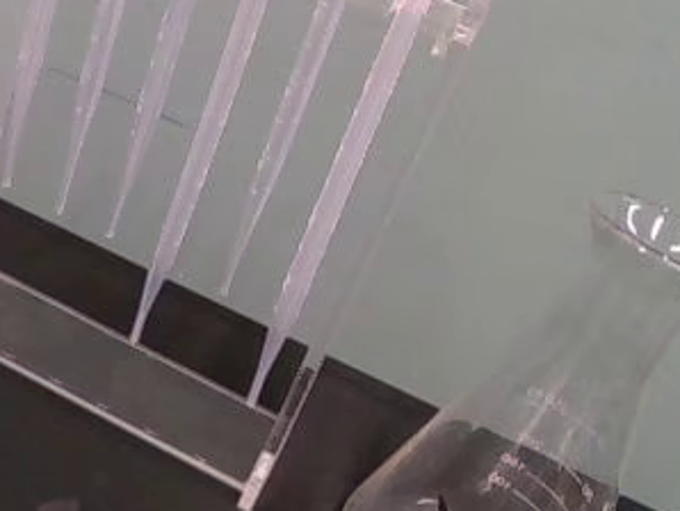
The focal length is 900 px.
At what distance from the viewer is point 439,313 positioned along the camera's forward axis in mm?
668

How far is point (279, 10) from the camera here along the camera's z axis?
62.0 cm

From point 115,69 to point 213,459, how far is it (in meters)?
0.400

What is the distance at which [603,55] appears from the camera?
1.903 ft

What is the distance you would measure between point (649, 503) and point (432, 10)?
0.522 m

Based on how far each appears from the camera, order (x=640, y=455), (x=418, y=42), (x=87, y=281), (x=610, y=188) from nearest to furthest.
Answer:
(x=418, y=42) < (x=87, y=281) < (x=610, y=188) < (x=640, y=455)

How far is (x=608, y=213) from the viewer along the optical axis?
0.273 metres

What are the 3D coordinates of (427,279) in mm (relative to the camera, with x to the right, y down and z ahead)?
(61, 17, 661)

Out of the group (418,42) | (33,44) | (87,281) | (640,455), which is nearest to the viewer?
(418,42)

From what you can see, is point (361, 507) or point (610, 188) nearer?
point (361, 507)

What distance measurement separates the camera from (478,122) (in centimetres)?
61.3

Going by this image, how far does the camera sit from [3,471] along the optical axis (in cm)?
29.0

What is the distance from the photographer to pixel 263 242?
670mm

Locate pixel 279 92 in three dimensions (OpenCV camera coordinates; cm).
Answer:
(-4.4, -11.8, 64.5)

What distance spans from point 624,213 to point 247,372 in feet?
0.586

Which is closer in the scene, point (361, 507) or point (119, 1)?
point (119, 1)

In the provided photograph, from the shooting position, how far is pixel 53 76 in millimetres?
637

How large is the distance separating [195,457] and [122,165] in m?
0.367

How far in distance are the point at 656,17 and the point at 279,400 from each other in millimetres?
350

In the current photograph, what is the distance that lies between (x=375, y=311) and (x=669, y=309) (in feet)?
1.395

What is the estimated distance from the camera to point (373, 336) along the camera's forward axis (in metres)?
0.688

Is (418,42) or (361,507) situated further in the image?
(361,507)

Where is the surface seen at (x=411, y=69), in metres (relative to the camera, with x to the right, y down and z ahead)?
(0.021, -0.056, 0.272)
